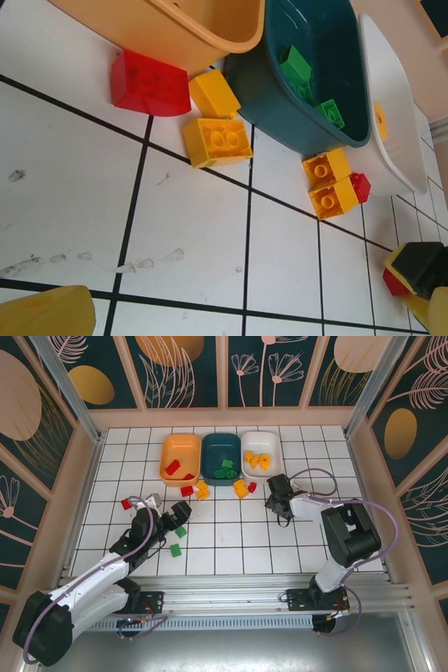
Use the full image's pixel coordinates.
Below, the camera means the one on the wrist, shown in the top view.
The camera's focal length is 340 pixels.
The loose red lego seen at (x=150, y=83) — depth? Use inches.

8.7

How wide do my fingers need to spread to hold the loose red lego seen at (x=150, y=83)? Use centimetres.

3.5

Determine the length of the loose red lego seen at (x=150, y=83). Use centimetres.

5.3

